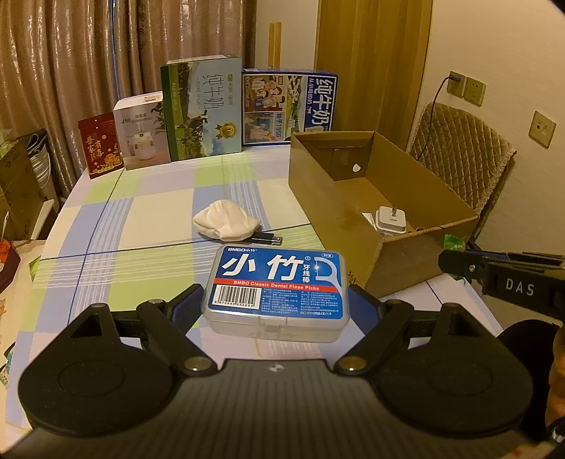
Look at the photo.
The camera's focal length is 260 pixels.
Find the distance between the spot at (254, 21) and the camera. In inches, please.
around 47.2 inches

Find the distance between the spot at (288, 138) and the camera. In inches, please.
around 30.5 inches

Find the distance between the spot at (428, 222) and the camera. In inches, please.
around 18.0 inches

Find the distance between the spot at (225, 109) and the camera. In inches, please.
around 25.0 inches

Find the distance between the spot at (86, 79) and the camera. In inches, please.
around 42.1 inches

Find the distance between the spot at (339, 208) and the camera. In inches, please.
around 14.7 inches

